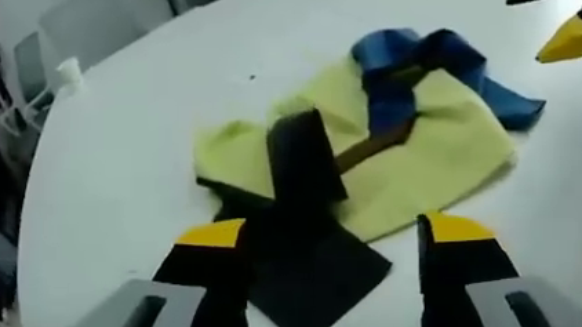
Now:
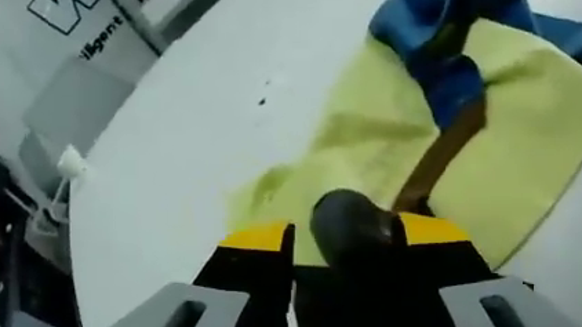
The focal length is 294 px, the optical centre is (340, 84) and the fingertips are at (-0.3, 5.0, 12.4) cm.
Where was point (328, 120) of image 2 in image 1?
[294, 100]
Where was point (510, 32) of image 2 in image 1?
[457, 84]
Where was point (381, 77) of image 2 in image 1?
[343, 84]
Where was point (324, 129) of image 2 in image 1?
[288, 105]
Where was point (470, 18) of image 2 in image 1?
[433, 66]
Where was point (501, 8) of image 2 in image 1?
[461, 66]
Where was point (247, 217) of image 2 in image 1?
[207, 148]
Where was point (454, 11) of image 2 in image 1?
[419, 56]
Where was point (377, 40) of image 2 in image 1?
[353, 58]
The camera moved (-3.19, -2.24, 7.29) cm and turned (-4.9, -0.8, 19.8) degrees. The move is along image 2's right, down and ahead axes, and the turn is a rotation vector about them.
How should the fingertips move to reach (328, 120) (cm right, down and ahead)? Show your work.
Match in image 1: (294, 100)
Lens distortion: small
Without the rotation = (294, 100) rotated by (4.9, 0.8, -19.8) degrees = (302, 89)
Shift in y = 89 - 120 = -31 px
Pixels from centre = 89 - 84 = 5 px
Depth = (focal length * move down - pixels from centre * move ahead) / shift = (294 * (-2.24) - 5 * 7.29) / (-31) = (-658.56 - 36.45) / (-31) = -695.01 / (-31) = 22.4 cm
Right of the camera = (x - centre x) * depth / focal length = (328 - 340) * 22.4 / 294 = -0.9 cm
Down from the camera = (y - centre y) * depth / focal length = (120 - 84) * 22.4 / 294 = 2.7 cm
Offset = (right, down, depth) - fingertips = (-0.9, 2.7, 22.4) - (-0.3, 5.0, 12.4) = (-0.6, -2.3, 10.0) cm
Between the fingers? no
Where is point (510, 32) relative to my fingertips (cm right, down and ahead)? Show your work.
Match in image 1: (457, 84)
Lens distortion: too large to triangulate
Estimated depth ~ 23.0 cm
Right of the camera ~ 15.4 cm
Down from the camera ~ -4.7 cm
Offset = (right, down, depth) - fingertips = (15.4, -4.7, 23.0) - (-0.3, 5.0, 12.4) = (15.7, -9.7, 10.6) cm
Between the fingers? no
